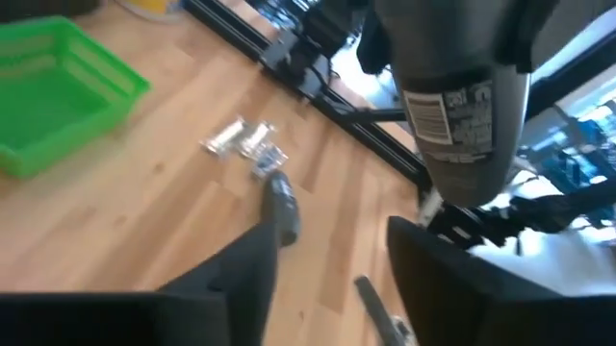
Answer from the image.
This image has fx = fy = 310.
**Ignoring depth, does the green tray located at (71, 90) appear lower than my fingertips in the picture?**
No.

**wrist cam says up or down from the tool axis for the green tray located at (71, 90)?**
Go up.

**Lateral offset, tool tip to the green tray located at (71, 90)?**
0.274 meters left, more or less.

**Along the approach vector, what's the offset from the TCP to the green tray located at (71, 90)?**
0.254 meters in the pointing direction.

